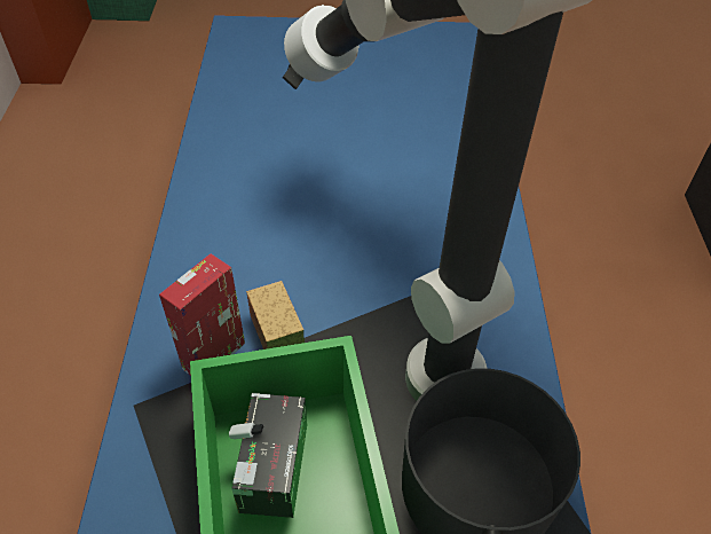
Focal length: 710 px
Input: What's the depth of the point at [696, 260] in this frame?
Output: About 2006 millimeters
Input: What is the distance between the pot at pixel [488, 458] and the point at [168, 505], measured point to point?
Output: About 405 millimeters
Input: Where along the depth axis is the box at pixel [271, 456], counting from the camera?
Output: About 832 millimeters
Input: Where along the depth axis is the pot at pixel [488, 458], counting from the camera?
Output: About 910 millimeters
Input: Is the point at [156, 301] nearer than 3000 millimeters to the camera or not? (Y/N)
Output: Y
